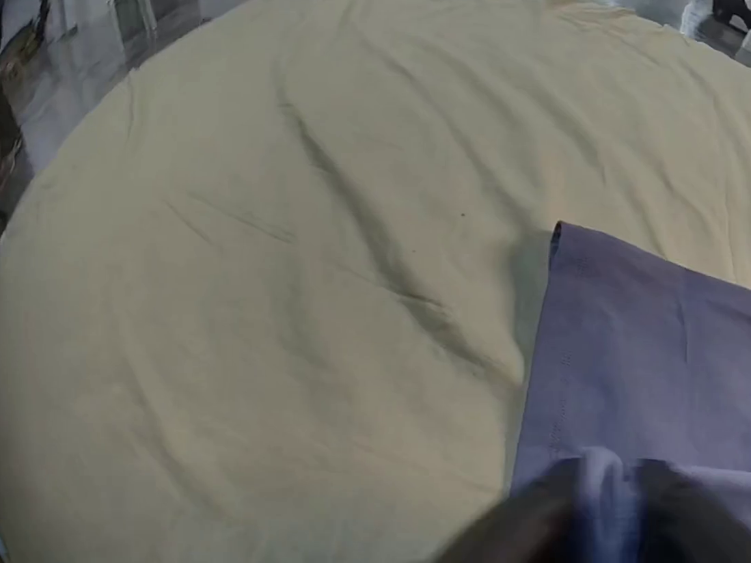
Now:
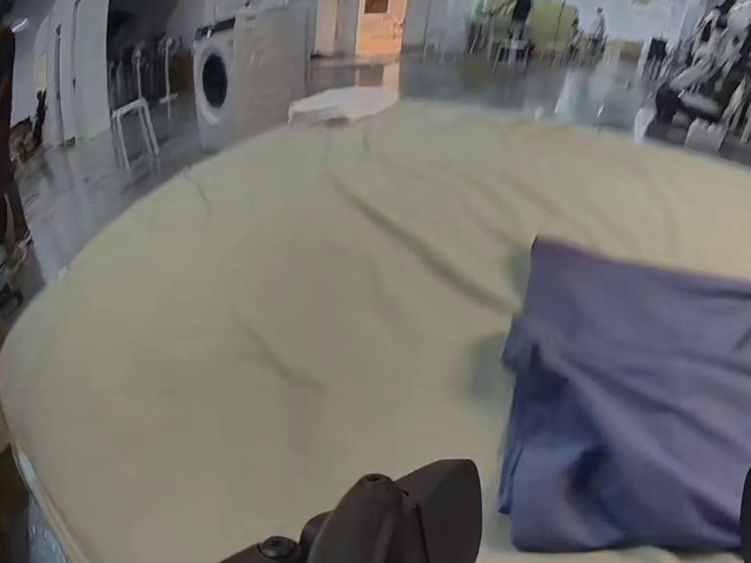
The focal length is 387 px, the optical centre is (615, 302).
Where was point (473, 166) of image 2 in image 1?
[482, 60]
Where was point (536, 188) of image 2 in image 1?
[569, 107]
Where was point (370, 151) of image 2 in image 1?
[345, 30]
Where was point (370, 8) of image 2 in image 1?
out of view
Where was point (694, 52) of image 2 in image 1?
out of view
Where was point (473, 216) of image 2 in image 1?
[465, 156]
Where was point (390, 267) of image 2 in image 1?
[316, 264]
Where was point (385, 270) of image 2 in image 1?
[308, 270]
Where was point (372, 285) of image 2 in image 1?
[284, 304]
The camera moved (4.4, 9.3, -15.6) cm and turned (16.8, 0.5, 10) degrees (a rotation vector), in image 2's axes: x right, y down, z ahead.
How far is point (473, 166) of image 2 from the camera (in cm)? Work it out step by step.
Same point in image 1: (482, 60)
Lens distortion: too large to triangulate
Estimated depth ≈ 55.3 cm
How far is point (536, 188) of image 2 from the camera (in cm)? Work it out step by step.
Same point in image 1: (569, 107)
Lens distortion: too large to triangulate
Estimated depth ≈ 53.0 cm
